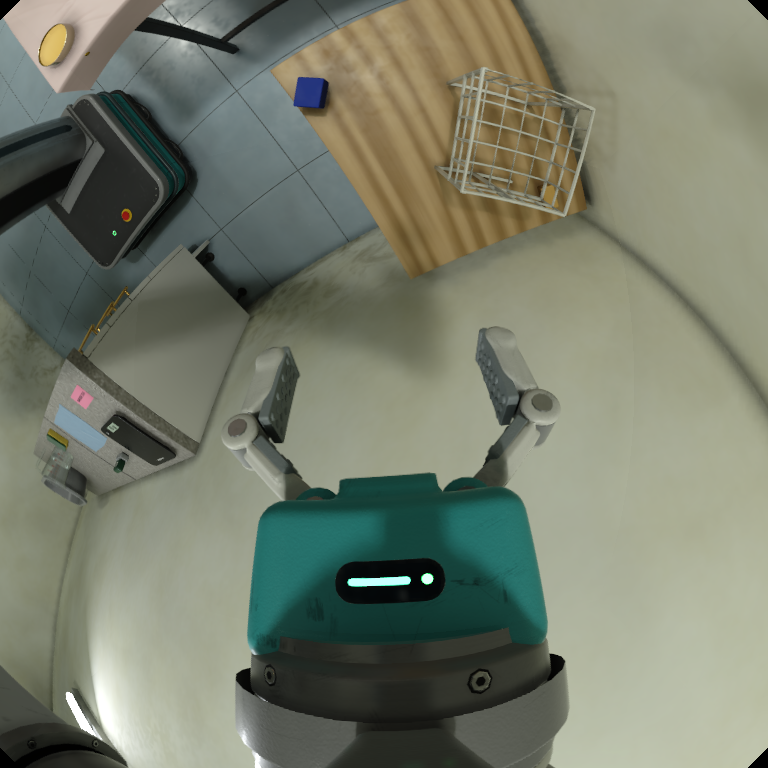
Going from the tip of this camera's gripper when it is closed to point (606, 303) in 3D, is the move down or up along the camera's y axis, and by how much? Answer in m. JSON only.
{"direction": "up", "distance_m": 0.117}

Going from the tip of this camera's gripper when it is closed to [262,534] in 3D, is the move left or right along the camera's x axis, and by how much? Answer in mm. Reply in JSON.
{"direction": "left", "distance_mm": 25}

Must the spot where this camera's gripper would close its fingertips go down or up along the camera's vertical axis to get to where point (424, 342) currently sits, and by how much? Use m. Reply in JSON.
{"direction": "up", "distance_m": 0.063}

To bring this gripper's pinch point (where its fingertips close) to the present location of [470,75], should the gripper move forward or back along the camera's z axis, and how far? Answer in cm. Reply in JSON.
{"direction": "forward", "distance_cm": 13.0}

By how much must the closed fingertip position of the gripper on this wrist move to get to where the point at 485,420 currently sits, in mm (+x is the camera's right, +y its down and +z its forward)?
(138, 63, 299)

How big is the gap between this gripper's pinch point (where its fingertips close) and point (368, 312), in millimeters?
643

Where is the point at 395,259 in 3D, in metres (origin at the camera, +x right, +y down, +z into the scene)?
(0.032, -0.351, 0.851)

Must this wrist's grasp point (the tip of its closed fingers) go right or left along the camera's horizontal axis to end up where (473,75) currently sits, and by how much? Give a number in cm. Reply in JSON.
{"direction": "right", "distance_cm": 10.5}

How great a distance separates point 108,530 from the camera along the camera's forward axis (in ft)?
2.847

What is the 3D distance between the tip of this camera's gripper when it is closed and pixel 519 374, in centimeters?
5.0

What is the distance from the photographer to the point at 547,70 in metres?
0.318

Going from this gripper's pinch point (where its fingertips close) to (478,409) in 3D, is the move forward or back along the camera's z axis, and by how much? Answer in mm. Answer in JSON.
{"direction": "forward", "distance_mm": 316}

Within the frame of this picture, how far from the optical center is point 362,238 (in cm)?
110.5

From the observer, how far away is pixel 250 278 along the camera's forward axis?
1.239 metres

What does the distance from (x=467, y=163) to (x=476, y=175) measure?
7.39 inches

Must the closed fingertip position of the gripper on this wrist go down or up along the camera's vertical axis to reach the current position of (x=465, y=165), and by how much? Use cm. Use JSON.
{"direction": "up", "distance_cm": 24.2}

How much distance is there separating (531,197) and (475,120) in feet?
0.583

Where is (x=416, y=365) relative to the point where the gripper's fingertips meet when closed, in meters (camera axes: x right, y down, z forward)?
(0.056, -0.019, 0.433)

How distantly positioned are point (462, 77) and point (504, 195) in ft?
0.602

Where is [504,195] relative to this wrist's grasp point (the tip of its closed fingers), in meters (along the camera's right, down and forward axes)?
(0.162, -0.240, 0.236)
